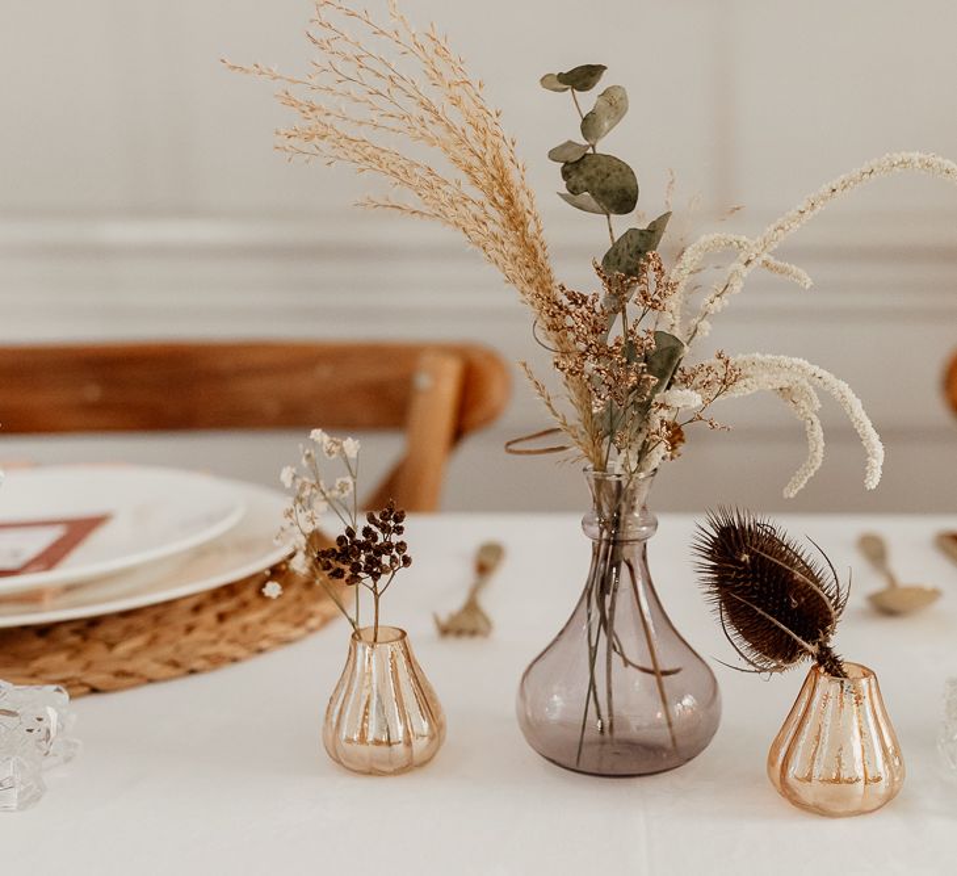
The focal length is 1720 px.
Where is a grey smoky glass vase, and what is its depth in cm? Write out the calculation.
Pixel: (620, 657)
Opposite edges: (617, 775), (620, 476)
Apparent span = sqrt((620 - 617)^2 + (775 - 476)^2) = 299 px
Real span: about 13.8 cm
Depth = focal length * real span / apparent span = 1720 * 13.8 / 299 = 79.4 cm
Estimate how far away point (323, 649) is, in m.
0.97
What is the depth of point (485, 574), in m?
1.09
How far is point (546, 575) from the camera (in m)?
1.10
